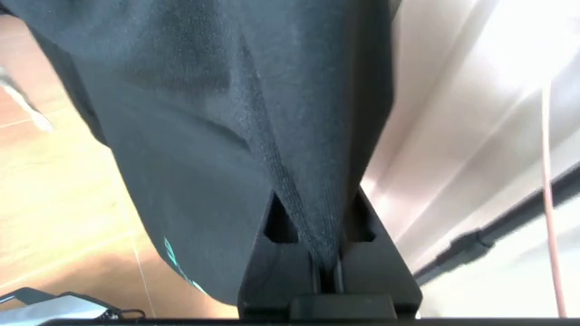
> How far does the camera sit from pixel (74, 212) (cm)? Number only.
120.6
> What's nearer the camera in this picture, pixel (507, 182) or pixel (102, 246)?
pixel (507, 182)
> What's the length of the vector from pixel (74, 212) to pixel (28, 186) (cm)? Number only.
24.3
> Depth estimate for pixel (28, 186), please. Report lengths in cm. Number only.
122.7
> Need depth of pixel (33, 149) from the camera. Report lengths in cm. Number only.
128.9
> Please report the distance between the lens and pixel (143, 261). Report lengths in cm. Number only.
112.7
